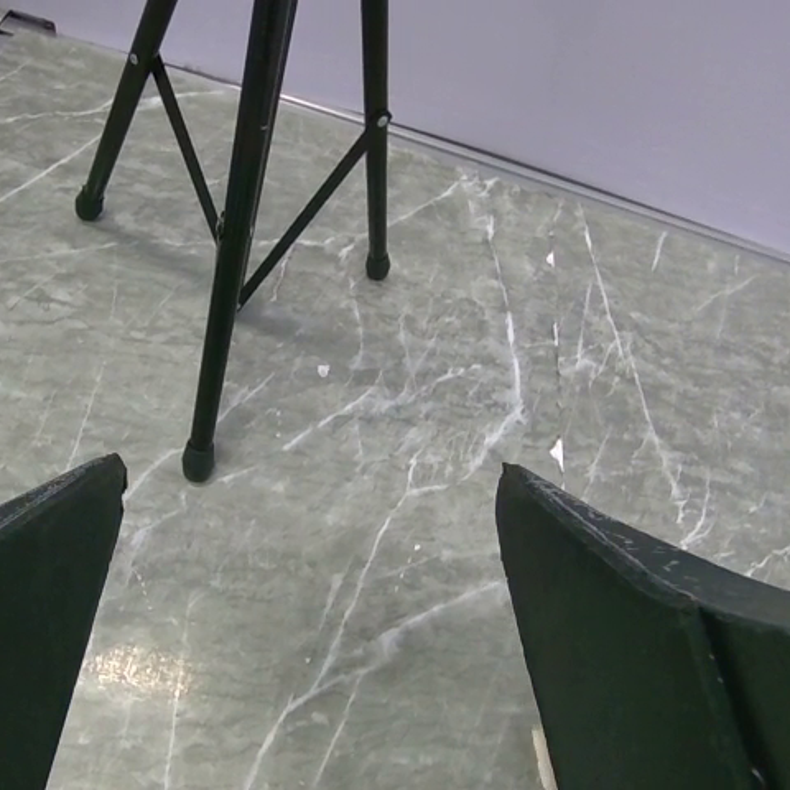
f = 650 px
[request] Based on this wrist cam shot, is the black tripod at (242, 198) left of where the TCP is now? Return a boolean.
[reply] True
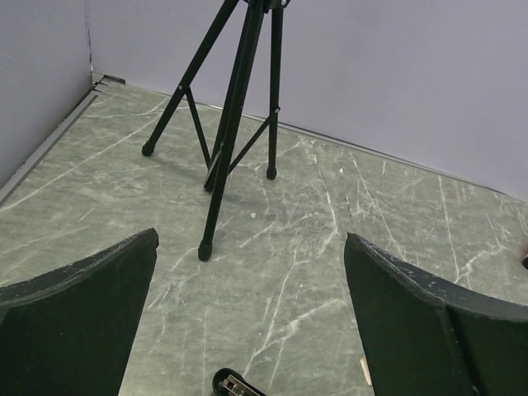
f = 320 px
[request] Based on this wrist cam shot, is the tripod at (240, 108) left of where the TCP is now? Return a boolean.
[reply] True
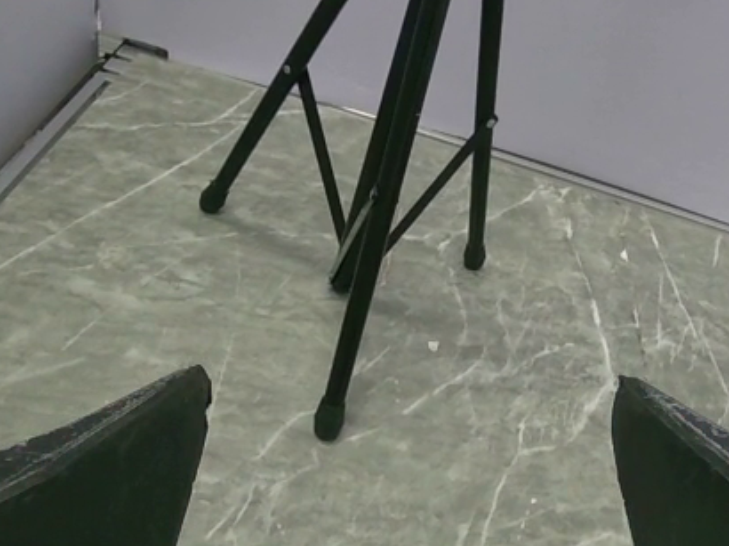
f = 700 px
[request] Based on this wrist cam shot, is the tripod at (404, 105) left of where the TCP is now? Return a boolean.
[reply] True
